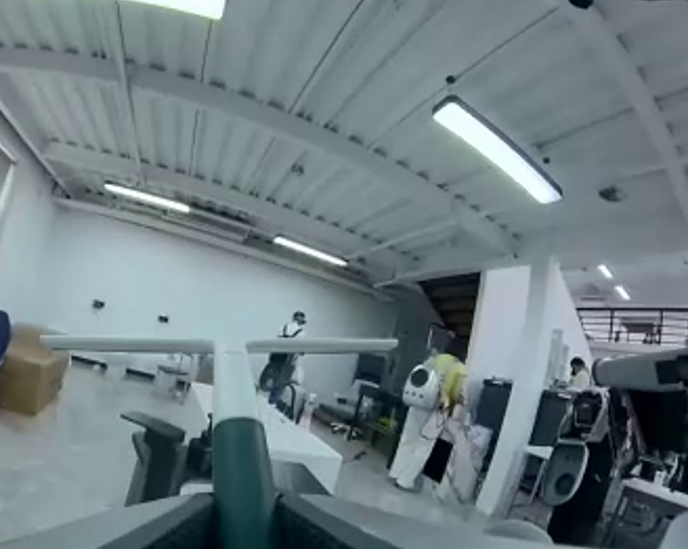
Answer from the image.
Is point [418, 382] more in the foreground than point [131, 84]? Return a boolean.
False

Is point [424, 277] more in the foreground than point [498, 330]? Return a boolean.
False

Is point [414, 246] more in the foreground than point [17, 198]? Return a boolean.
False

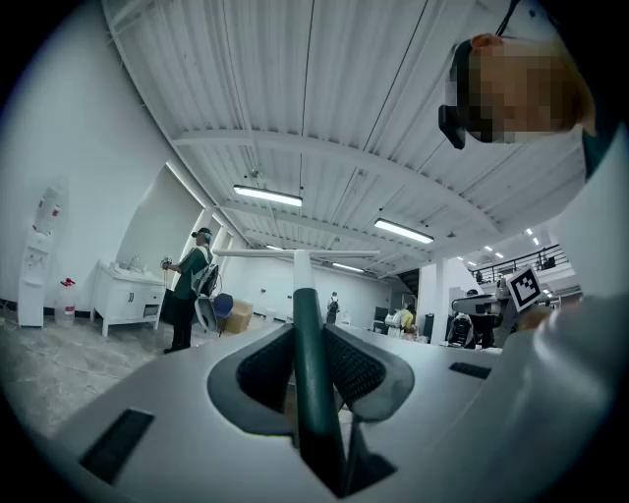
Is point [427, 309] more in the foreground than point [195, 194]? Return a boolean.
False

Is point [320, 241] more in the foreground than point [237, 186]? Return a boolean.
False

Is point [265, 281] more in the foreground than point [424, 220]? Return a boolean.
False

